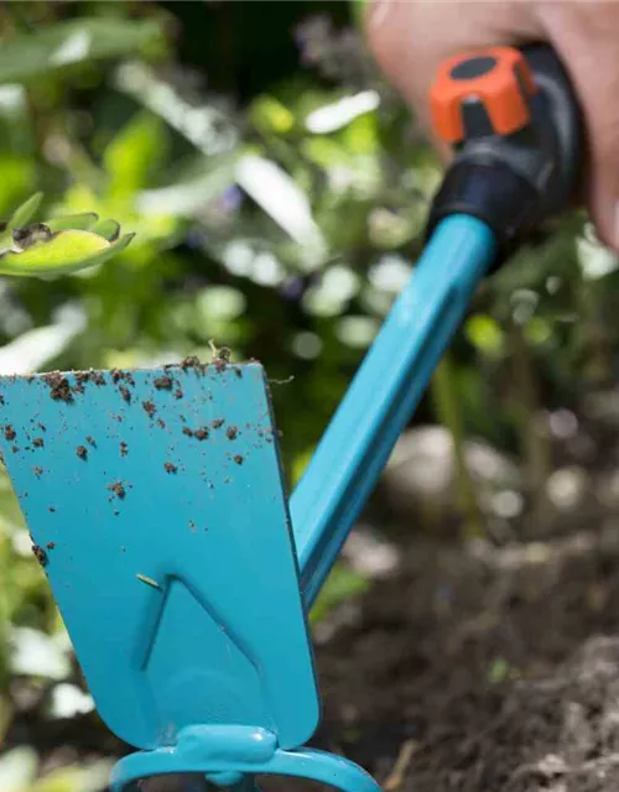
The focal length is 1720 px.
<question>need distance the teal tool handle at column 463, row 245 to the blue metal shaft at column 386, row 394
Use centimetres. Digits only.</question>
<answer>7.3</answer>
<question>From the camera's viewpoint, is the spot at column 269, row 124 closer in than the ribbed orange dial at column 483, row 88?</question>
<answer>no</answer>
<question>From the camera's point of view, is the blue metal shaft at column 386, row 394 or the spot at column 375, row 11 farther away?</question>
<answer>spot at column 375, row 11</answer>
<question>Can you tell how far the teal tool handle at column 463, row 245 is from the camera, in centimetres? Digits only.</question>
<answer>54.9</answer>
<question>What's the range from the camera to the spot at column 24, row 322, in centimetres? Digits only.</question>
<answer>71.5</answer>
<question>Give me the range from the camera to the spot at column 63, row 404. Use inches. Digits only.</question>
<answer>17.8</answer>
